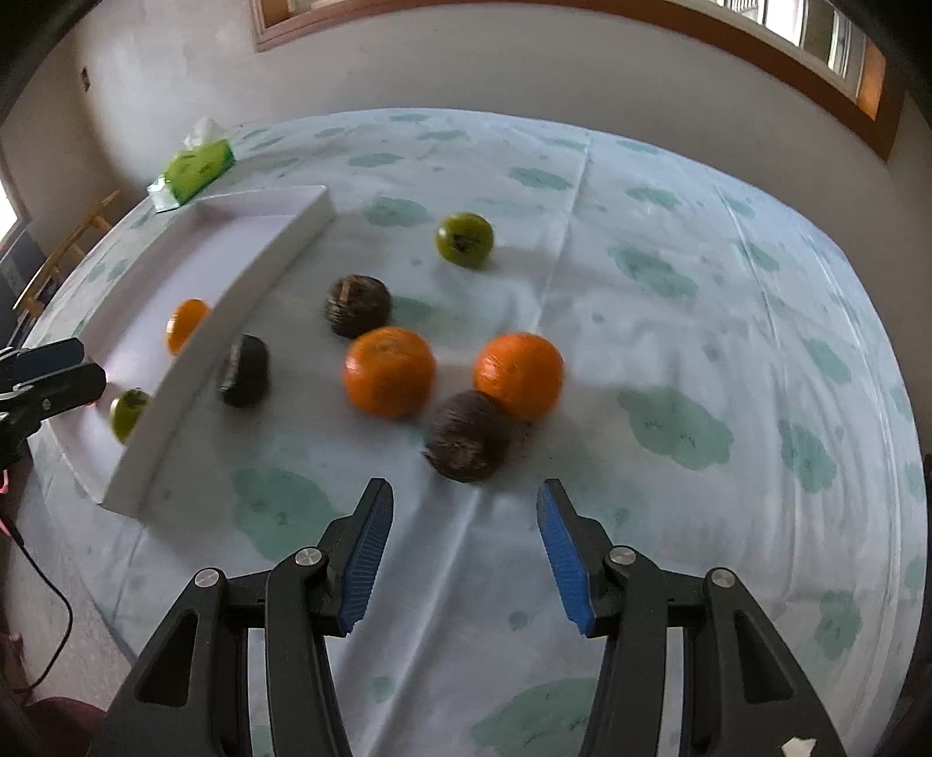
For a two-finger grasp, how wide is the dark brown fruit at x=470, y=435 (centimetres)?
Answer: 3.1
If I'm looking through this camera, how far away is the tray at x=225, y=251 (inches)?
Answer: 10.2
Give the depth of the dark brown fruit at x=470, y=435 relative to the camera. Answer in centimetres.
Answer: 13.8
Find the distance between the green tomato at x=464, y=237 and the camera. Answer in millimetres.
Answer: 202
